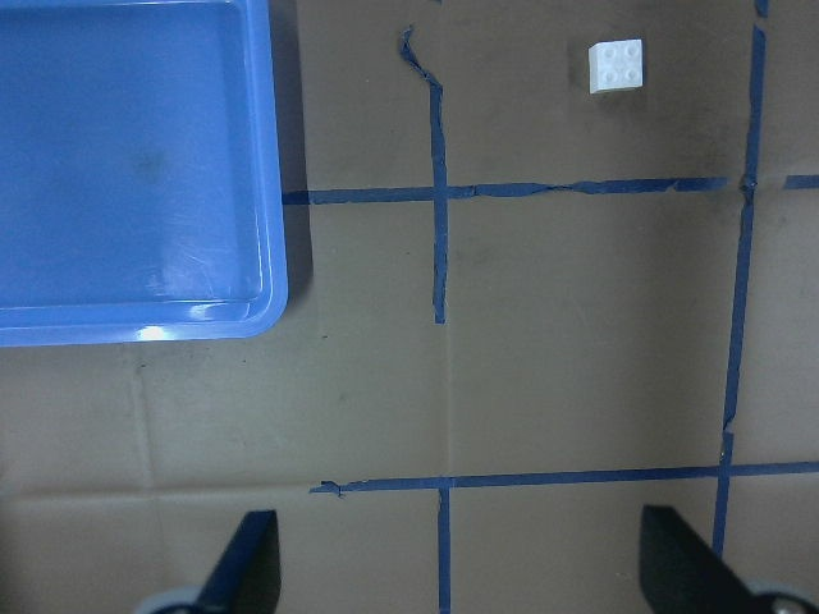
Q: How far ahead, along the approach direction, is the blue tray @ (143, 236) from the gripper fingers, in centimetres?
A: 30.4 cm
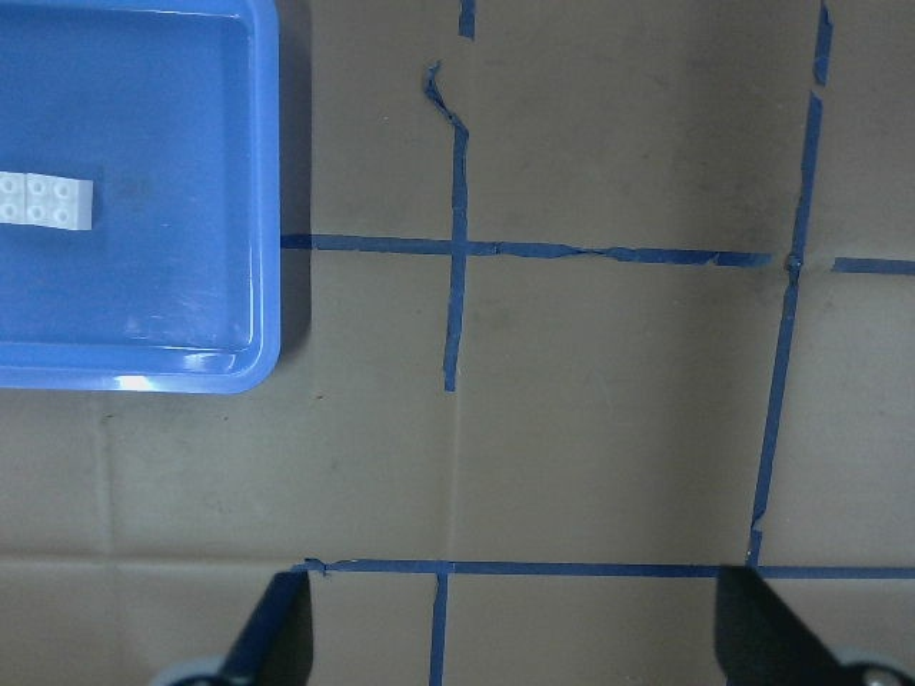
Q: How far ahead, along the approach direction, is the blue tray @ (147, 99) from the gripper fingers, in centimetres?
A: 28.6 cm
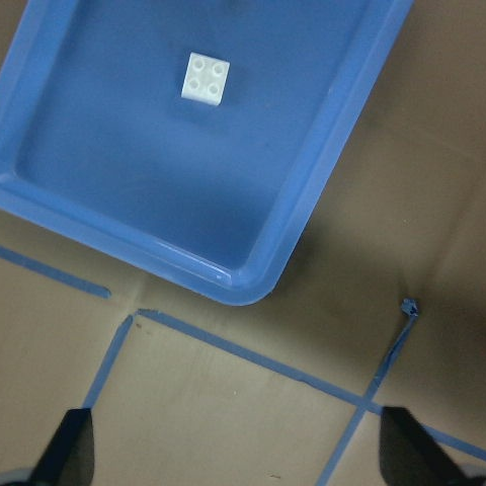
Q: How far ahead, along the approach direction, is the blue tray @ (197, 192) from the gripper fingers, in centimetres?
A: 26.9 cm
